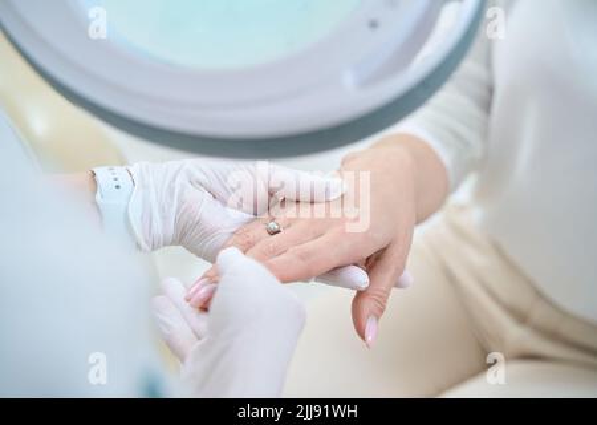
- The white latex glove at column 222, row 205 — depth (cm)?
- 86.9 cm.
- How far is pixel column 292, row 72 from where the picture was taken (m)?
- 0.807 m.
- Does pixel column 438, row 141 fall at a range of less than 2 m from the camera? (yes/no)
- Yes.
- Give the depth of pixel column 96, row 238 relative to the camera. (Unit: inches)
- 33.9 in.
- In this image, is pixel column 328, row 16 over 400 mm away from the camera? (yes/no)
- Yes.
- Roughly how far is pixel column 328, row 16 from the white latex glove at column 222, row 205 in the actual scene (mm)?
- 171 mm.
